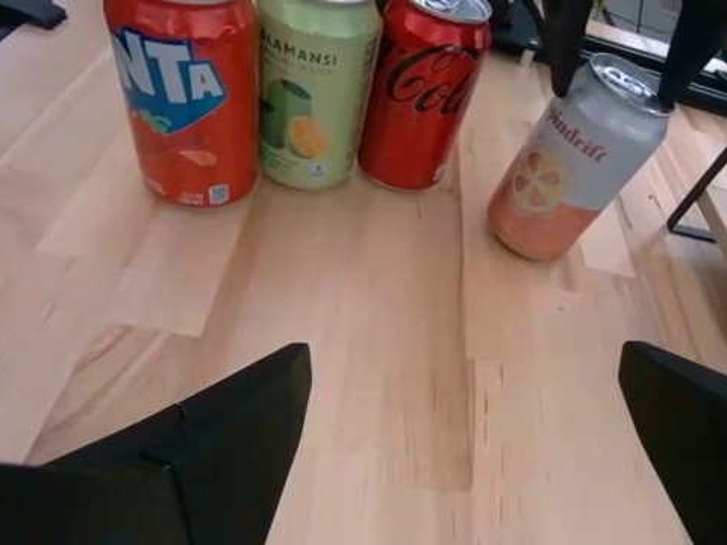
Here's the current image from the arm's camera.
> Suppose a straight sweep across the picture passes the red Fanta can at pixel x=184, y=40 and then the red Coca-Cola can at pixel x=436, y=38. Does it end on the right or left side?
right
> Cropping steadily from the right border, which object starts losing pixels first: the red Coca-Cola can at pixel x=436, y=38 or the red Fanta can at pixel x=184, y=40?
the red Coca-Cola can
